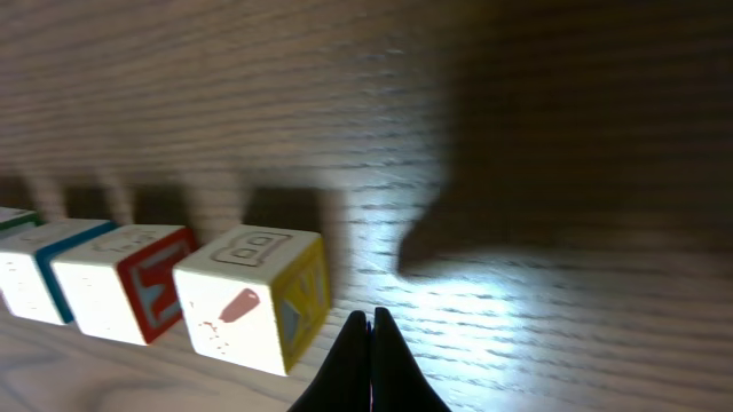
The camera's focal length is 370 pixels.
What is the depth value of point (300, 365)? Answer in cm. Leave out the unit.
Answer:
13.7
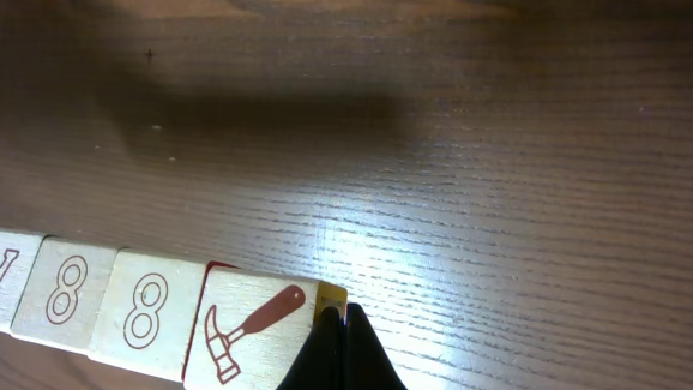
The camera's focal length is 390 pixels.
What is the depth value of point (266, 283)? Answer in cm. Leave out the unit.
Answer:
9.8
